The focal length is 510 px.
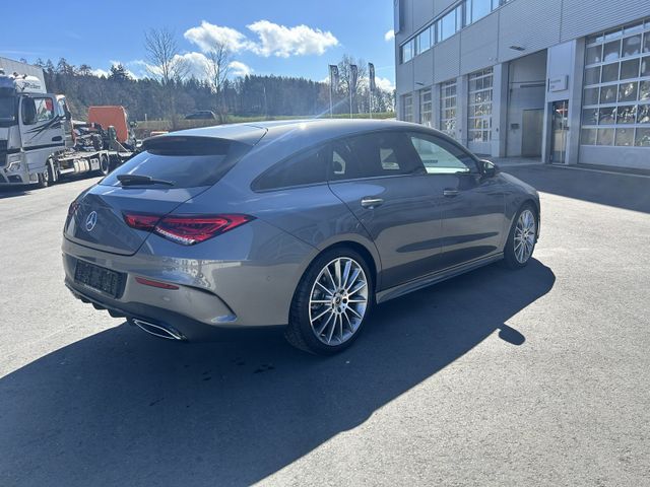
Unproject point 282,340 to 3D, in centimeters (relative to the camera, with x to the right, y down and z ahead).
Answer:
(-33, 75, 394)

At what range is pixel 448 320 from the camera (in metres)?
4.20

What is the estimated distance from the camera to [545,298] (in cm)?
460

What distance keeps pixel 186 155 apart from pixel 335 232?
3.82 feet

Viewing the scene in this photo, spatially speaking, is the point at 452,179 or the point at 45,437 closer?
the point at 45,437

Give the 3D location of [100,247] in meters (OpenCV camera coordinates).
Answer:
(-1.45, 0.02, 3.28)

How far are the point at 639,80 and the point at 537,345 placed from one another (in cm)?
1486

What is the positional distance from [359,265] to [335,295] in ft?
1.00

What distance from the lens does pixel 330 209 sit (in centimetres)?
347

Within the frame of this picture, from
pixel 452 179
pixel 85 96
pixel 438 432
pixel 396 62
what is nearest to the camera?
pixel 438 432

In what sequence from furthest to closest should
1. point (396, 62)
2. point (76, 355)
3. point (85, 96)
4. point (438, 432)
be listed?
1. point (85, 96)
2. point (396, 62)
3. point (76, 355)
4. point (438, 432)

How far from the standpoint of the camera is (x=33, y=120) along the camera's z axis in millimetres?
15609

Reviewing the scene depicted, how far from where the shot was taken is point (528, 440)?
2.58 metres

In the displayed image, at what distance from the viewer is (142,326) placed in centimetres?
319

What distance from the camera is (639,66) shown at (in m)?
15.0

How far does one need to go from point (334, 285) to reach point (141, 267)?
50.4 inches

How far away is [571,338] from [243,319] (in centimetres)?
241

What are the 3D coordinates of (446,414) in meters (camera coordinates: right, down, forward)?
(0.68, 0.95, 2.84)

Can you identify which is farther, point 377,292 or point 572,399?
point 377,292

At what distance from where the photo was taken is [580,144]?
17.8 metres

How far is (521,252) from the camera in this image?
5520 mm

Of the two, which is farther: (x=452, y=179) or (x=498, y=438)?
(x=452, y=179)

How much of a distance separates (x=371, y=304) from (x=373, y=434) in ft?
4.36
